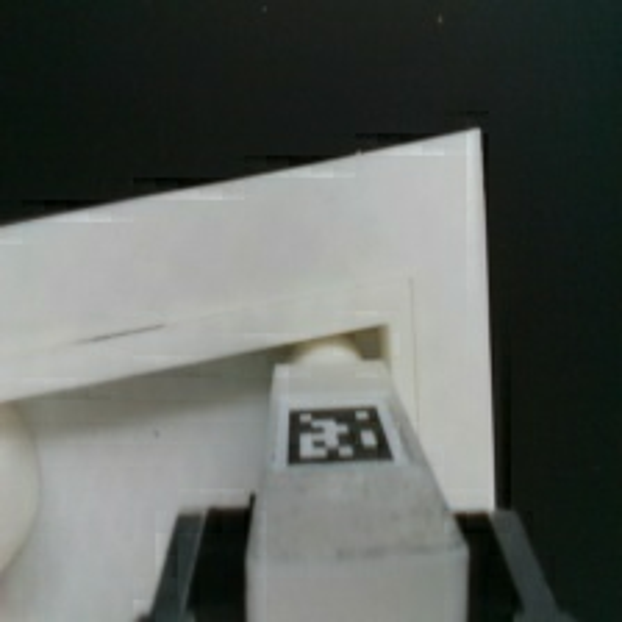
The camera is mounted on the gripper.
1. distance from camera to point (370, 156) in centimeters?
11.7 cm
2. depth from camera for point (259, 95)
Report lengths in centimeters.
14.5 cm
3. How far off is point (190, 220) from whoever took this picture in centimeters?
11.9 cm
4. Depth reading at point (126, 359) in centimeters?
12.3 cm
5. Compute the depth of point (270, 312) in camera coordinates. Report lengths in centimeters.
12.1 cm
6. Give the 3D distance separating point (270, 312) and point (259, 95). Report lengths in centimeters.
4.7 cm
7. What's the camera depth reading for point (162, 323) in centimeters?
12.2 cm
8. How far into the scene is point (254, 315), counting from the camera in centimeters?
12.1 cm
